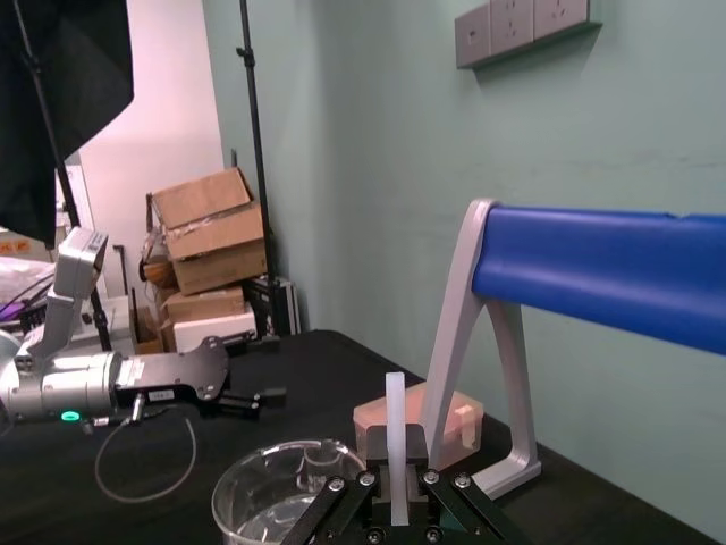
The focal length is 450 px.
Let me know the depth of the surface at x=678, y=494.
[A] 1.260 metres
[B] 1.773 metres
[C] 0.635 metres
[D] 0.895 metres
[C] 0.635 metres

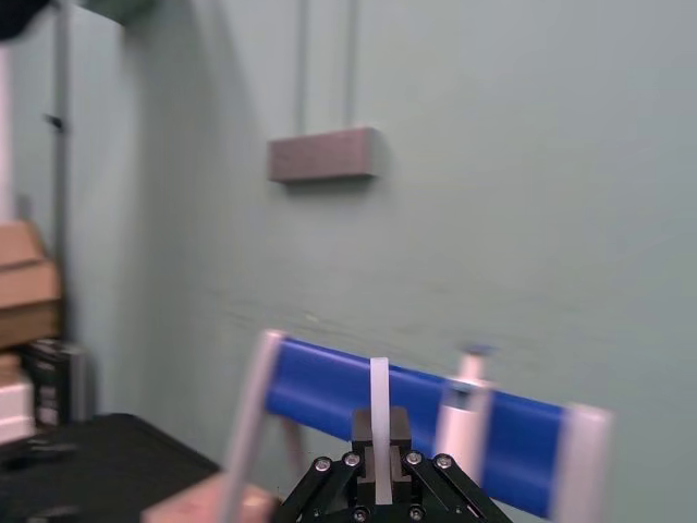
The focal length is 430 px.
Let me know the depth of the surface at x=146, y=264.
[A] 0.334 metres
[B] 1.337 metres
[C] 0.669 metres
[B] 1.337 metres

